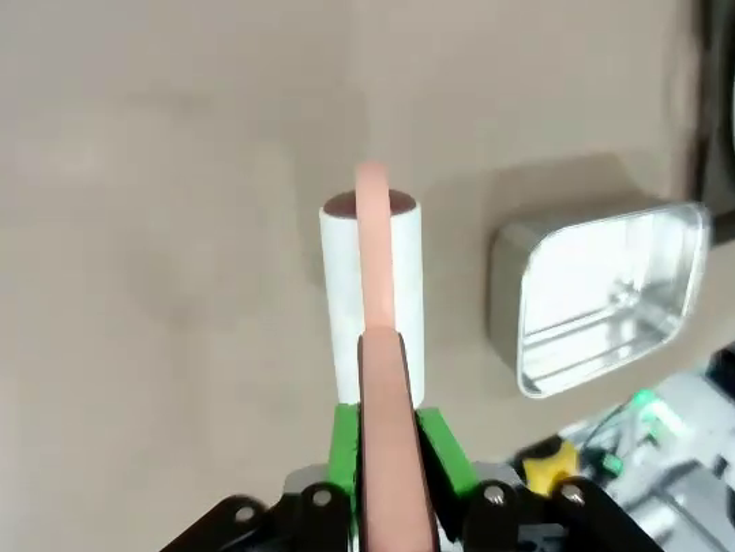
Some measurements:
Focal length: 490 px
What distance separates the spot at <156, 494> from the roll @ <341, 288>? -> About 255mm apart.
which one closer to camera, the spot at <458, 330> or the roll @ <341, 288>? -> The roll @ <341, 288> is closest.
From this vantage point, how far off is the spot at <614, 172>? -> Around 352mm.
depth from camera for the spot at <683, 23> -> The camera is 318mm from the spot at <683, 23>.
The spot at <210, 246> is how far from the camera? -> Approximately 277mm.
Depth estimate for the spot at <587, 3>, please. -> That's 287mm.
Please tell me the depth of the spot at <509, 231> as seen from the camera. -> Depth: 327mm.
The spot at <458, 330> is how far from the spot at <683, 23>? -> 325mm or so.
